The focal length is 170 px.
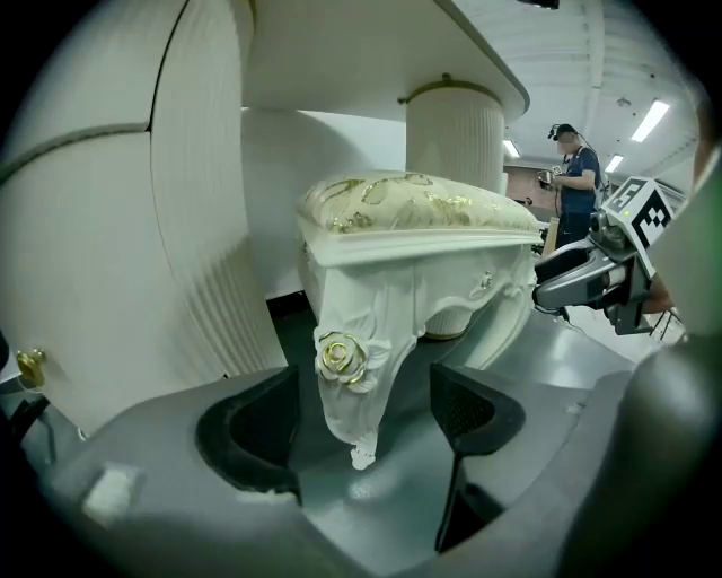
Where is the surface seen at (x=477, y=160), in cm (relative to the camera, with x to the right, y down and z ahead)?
(26.1, -29.2, 29.9)

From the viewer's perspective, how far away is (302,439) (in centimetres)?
28.1

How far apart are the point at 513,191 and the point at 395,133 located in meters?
5.986

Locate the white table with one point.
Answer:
[339, 68]

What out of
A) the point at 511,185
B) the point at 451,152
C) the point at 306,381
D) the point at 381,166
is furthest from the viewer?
the point at 511,185

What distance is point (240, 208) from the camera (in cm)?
19.7

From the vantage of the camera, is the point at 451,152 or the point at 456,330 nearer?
the point at 451,152

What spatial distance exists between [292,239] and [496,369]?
815 millimetres

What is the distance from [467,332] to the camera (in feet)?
1.880

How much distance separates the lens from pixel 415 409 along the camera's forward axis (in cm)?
35.2

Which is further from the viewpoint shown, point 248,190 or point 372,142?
point 372,142

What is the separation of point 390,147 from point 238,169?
0.704 metres

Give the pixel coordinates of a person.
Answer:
(577,169)

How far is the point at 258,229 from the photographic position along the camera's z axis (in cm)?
49.5

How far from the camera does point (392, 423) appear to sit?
325 millimetres

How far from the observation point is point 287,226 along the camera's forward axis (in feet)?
1.795

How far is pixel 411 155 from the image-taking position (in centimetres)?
38.2

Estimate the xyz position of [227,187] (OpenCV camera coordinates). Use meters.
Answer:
(-0.163, -0.117, 0.152)

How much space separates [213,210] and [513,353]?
0.814m
